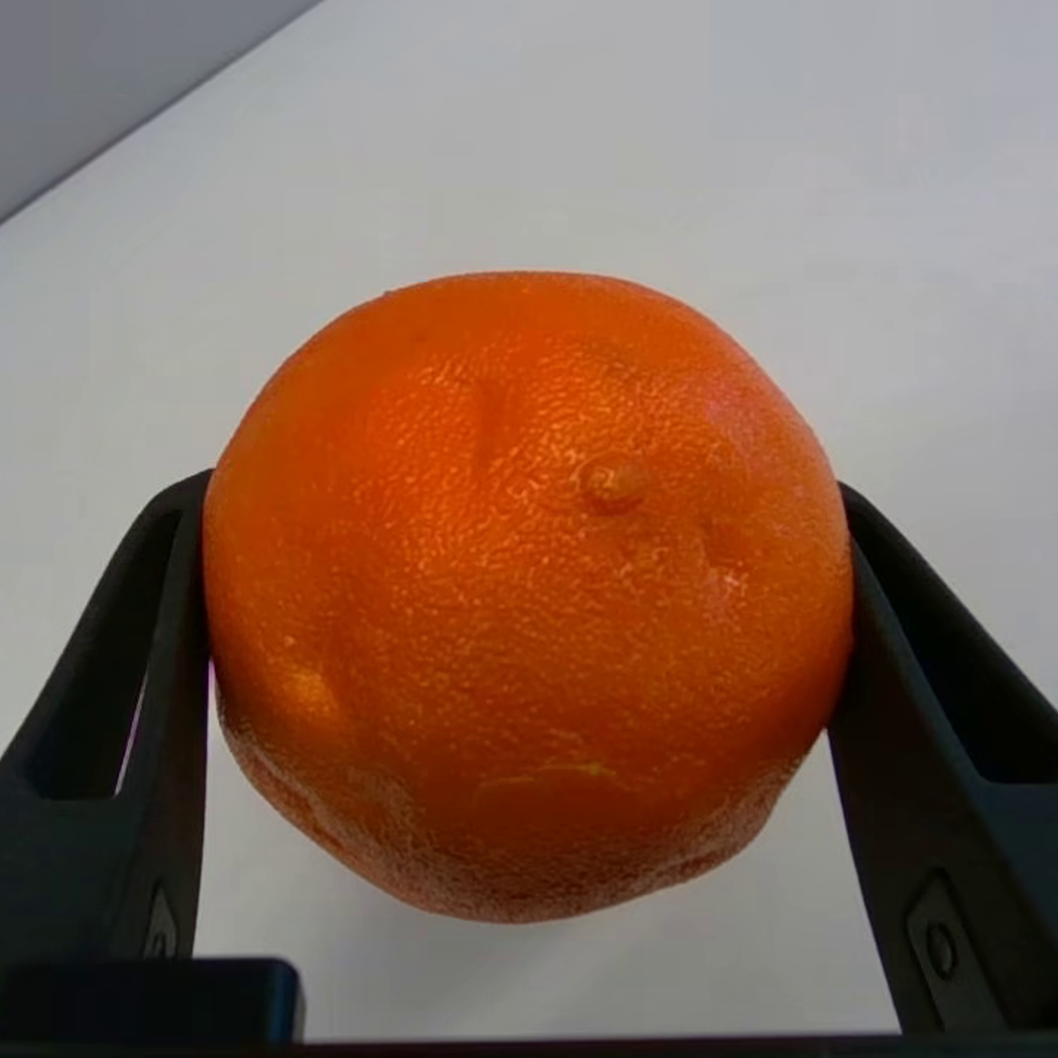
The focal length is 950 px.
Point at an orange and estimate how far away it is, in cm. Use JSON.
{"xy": [528, 553], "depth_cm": 8.1}
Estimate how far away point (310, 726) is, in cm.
8.7
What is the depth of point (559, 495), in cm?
8.2
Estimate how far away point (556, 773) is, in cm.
8.0
